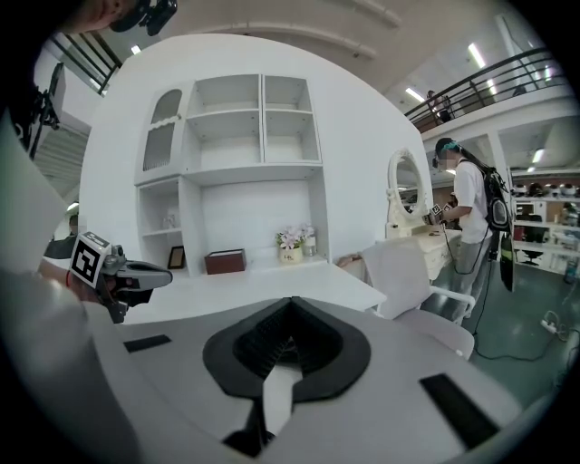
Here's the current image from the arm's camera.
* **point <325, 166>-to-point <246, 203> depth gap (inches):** 6.4
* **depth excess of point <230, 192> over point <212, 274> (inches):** 6.3
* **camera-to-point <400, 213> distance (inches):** 42.0
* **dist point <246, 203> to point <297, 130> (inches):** 23.4
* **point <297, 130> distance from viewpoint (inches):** 31.1
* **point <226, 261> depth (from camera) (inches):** 26.0
